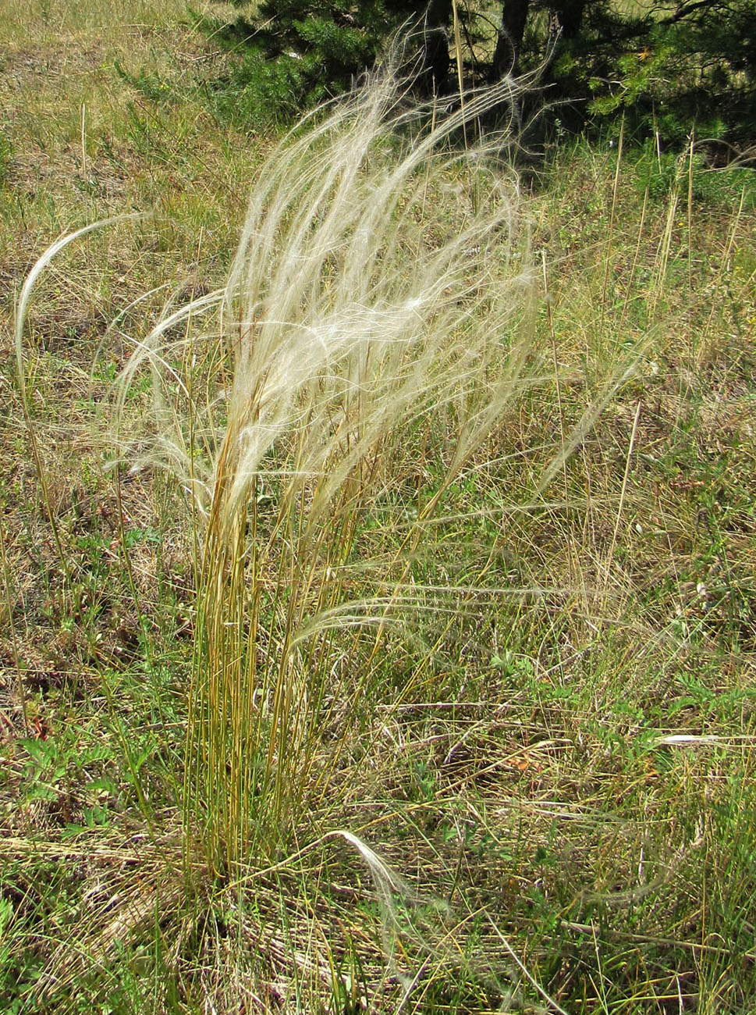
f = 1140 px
How long is the clump of grass seen at x=328, y=433?
(a) 0.18 meters (b) 0.68 meters (c) 1.33 meters (d) 0.35 meters
(b) 0.68 meters
Please tell me the depth of the clump of grass seen at x=328, y=433 as seen from the camera.
(a) 0.98 meters (b) 2.04 meters (c) 0.48 meters (d) 0.23 meters
(a) 0.98 meters
